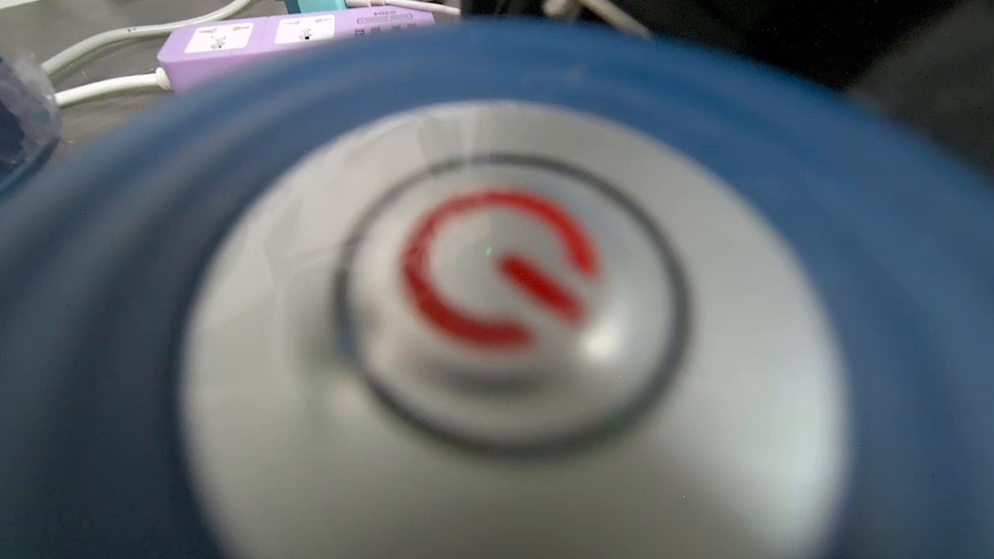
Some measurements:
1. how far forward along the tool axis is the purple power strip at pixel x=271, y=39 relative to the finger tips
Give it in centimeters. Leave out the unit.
20
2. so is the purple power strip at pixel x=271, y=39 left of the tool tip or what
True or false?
true
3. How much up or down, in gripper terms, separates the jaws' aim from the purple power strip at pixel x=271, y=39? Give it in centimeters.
up: 9
